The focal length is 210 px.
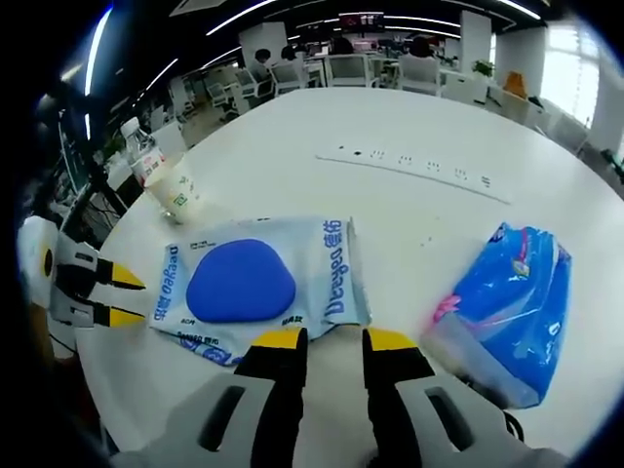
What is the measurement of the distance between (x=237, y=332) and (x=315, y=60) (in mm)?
2971

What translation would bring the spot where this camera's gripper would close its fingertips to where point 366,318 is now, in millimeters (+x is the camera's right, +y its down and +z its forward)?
(14, 3, 11)

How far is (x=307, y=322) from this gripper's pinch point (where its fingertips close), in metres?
0.032

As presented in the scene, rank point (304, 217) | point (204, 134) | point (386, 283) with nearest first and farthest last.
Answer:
point (386, 283)
point (304, 217)
point (204, 134)

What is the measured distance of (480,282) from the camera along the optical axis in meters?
0.111

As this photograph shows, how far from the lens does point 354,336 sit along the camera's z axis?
0.463 feet

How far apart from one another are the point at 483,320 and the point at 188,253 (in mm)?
276

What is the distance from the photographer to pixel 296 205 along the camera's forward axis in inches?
9.37

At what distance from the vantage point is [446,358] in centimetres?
11.0

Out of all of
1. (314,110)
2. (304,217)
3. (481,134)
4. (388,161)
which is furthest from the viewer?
(314,110)

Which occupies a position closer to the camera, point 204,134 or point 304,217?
point 304,217

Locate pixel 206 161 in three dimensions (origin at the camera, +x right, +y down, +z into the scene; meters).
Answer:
(-0.277, -0.168, 0.377)

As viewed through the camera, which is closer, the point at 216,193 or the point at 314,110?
the point at 216,193

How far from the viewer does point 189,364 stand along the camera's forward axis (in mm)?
129

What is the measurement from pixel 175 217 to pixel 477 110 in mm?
900

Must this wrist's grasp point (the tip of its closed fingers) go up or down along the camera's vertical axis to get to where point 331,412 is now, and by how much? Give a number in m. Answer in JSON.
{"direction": "down", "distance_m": 0.068}

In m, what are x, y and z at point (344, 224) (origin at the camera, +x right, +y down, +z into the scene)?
(0.013, -0.011, 0.182)

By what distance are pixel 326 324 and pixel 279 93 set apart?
3.029 m

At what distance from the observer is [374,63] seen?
175.5 cm

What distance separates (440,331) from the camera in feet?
0.364

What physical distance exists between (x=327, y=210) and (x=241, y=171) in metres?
0.190

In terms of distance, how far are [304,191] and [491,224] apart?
23.4 cm

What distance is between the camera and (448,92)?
1.780 m

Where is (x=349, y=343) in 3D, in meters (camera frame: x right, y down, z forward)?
(0.014, 0.079, 0.138)

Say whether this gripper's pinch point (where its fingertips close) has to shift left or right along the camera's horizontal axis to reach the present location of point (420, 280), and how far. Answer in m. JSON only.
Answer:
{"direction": "right", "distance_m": 0.066}

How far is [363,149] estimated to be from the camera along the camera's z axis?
30.6cm

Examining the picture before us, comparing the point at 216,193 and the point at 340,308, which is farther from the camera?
the point at 216,193
